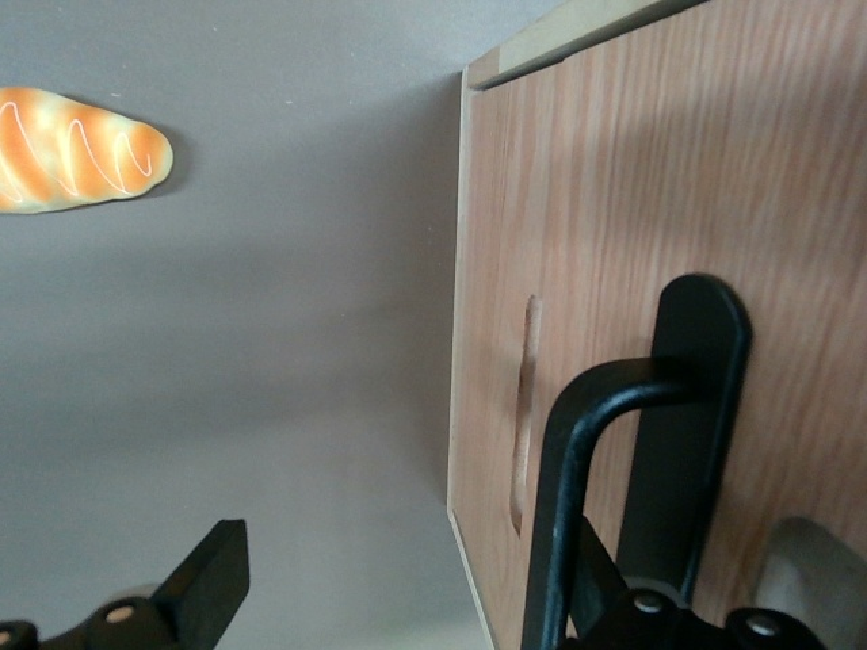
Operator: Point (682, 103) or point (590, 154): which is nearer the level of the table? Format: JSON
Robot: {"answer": "point (590, 154)"}
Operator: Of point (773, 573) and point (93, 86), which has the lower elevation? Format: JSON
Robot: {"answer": "point (93, 86)"}
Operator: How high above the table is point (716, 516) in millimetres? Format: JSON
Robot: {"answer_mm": 271}
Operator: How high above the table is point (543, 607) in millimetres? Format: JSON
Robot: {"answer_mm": 261}
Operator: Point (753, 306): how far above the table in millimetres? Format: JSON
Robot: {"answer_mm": 269}
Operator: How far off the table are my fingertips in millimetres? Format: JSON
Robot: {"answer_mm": 223}
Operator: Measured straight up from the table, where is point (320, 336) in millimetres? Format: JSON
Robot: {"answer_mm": 0}
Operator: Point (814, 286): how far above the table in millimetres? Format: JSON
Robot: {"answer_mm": 282}
